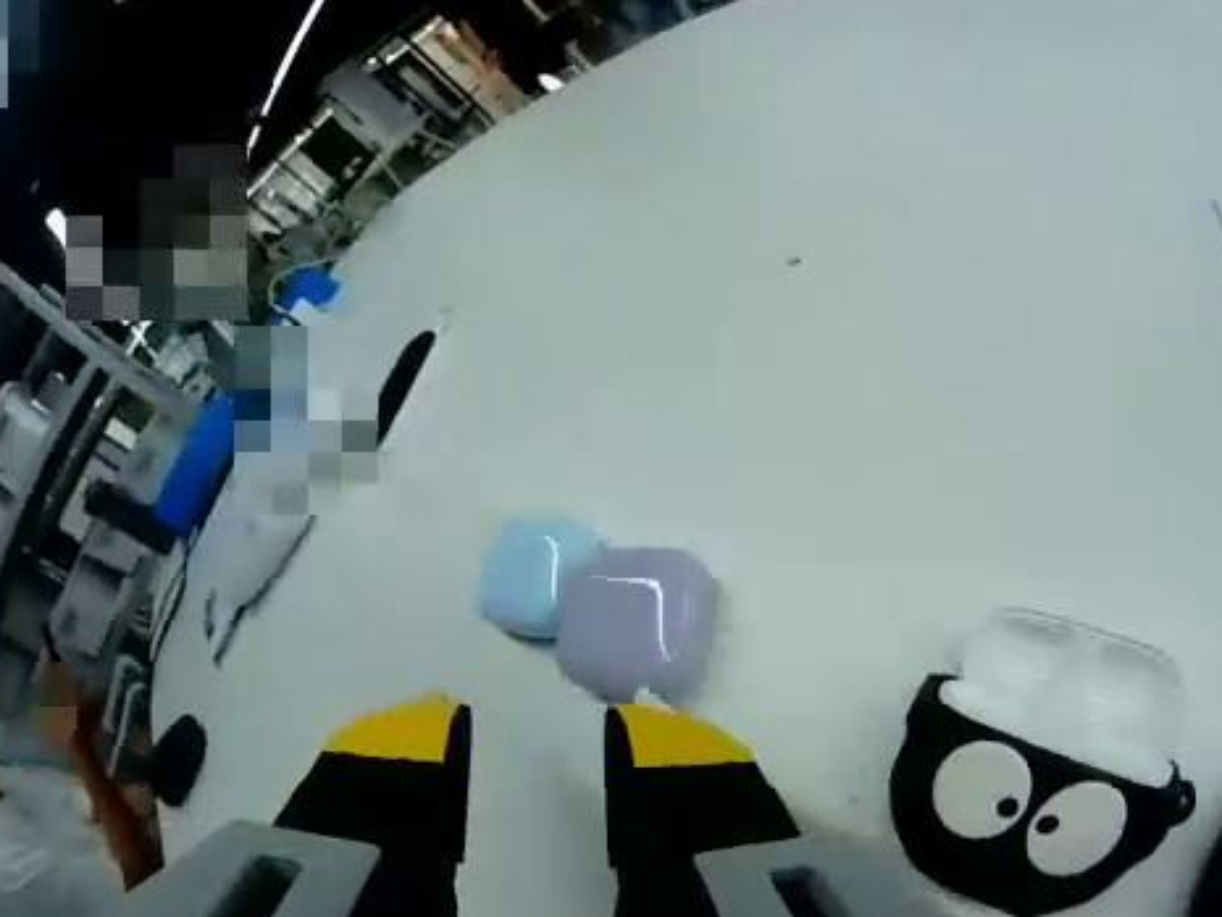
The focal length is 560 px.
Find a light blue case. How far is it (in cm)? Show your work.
Location: (534, 574)
Edges: (502, 631), (559, 518)
Size in pixels = √((559 - 502)² + (631 - 518)²) = 127 px
Actual size ≈ 4.8 cm
Depth = focal length × actual size / size in pixels = 560 × 4.8 / 127 = 21.2 cm
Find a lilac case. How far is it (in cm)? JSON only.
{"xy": [634, 610], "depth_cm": 15.9}
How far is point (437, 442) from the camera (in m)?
0.349
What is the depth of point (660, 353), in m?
0.251
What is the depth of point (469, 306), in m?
0.452
